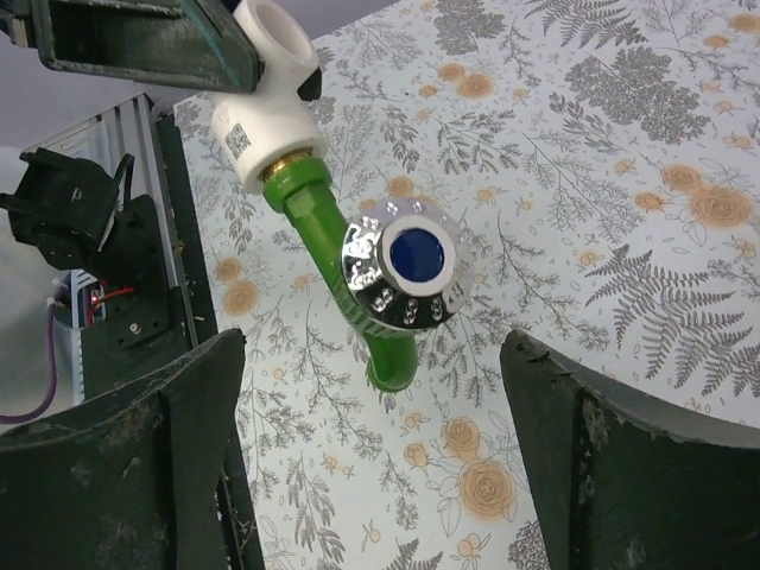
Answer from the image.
Q1. Determine whether the blue cap @ 412,264 is wider than 3 cm.
A1. No.

Q2. What is the direct line distance between the blue cap @ 412,264 and the fitting @ 264,106? Answer in cm. Roughly is fine. Number only.
A2. 8

Q3. What depth would a depth sensor at the camera report for the fitting @ 264,106? Answer in cm. Roughly is fine. Number only.
A3. 17

Q4. What's the depth to the blue cap @ 412,264? Answer in cm. Roughly is fine. Number only.
A4. 15

